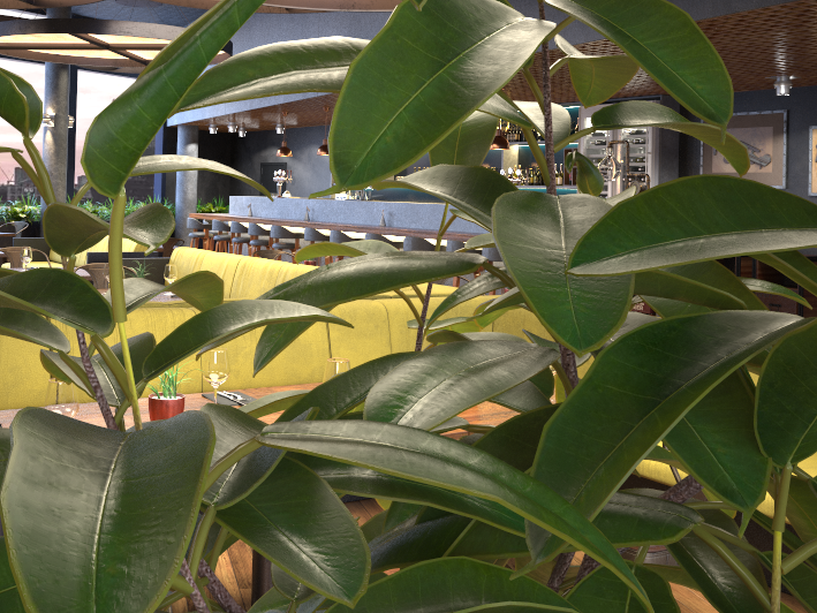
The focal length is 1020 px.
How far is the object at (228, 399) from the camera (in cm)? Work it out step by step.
Opposite edges: (202, 393), (251, 401)
True size ≈ 17.7 cm
Apparent size = √((251 - 202)² + (401 - 393)²) = 50 px
Depth = focal length × true size / apparent size = 1020 × 17.7 / 50 = 361.1 cm
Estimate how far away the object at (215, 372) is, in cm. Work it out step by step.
Opposite edges: (208, 350), (218, 402)
True size ≈ 17.9 cm
Apparent size = √((218 - 208)² + (402 - 350)²) = 53 px
Depth = focal length × true size / apparent size = 1020 × 17.9 / 53 = 344.5 cm
